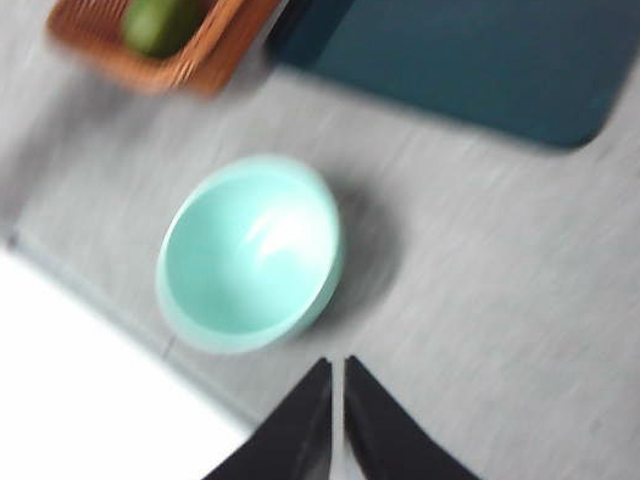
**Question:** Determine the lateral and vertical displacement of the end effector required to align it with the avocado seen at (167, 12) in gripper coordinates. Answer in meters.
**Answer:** 0.138 m left / 0.085 m up

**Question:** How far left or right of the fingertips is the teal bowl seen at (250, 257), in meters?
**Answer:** 0.060 m left

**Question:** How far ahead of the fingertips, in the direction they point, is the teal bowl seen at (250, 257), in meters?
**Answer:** About 0.254 m

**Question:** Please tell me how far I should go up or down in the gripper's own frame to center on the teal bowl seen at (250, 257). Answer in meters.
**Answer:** 0.078 m down

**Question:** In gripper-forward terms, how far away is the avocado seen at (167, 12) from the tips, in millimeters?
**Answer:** About 389 mm

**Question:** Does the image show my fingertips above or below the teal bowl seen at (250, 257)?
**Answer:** Below

